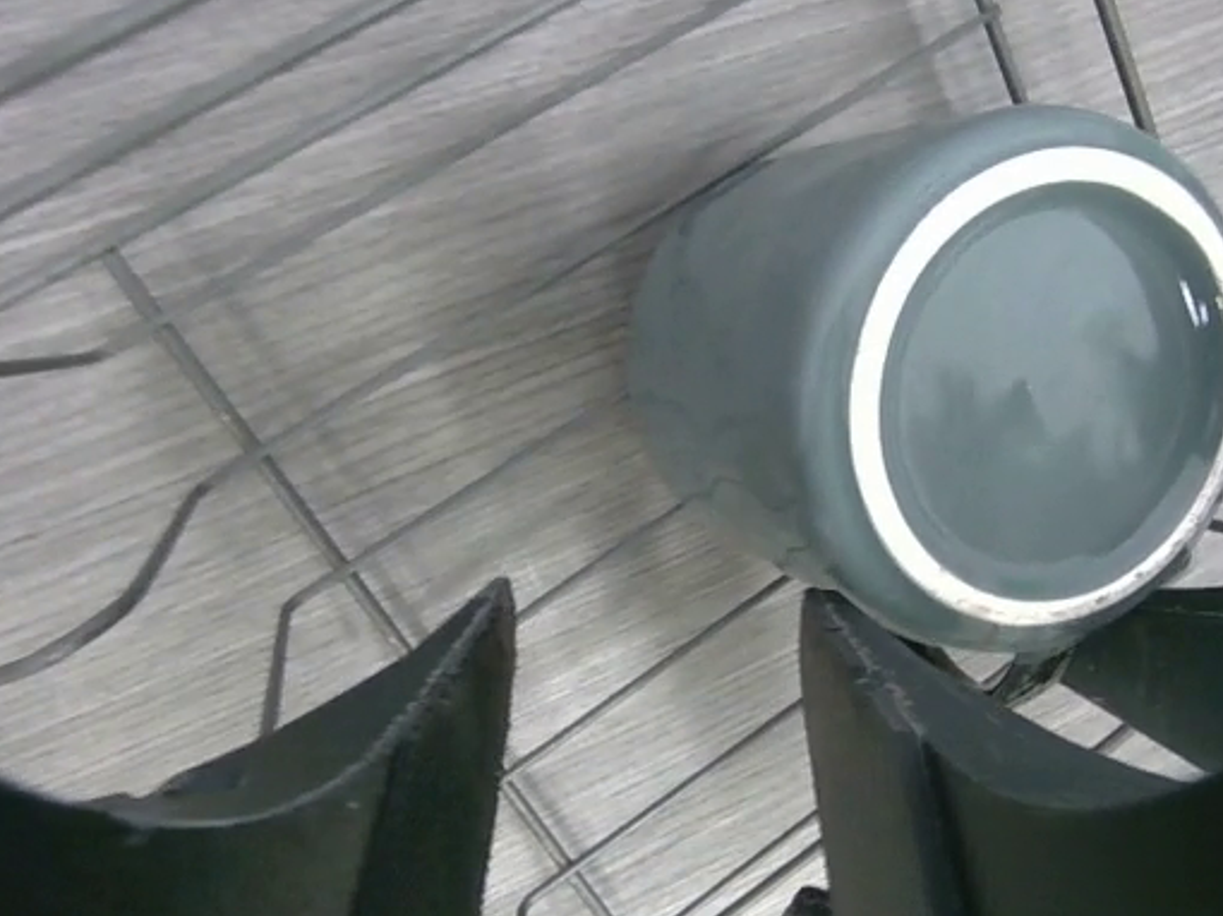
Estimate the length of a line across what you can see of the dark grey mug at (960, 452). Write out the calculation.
Physical size ≈ 7.8 cm
Edges: (894, 134), (1002, 648)
Size in pixels = √((1002 − 894)² + (648 − 134)²) = 525 px
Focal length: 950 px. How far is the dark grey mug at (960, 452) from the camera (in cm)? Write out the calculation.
Depth = focal length × physical size ÷ size in pixels = 950 × 7.8 ÷ 525 = 14.1 cm
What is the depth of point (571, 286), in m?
0.221
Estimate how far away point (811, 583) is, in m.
0.153
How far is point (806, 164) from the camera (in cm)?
16.3
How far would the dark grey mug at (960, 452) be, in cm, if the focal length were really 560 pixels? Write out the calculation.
Depth = focal length × physical size ÷ size in pixels = 560 × 7.8 ÷ 525 = 8.3 cm
